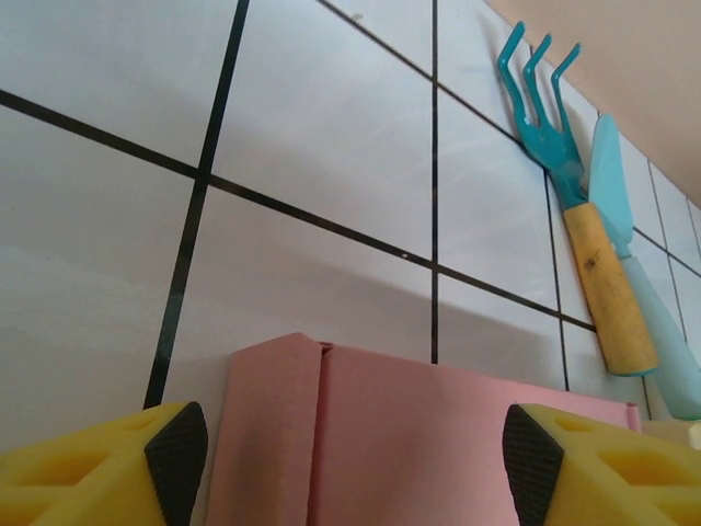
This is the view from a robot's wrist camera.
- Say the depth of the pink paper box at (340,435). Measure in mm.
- 86 mm
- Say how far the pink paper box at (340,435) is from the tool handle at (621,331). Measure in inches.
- 8.6 in
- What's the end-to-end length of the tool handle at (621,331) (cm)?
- 10.0 cm
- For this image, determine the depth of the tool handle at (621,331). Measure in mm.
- 240 mm
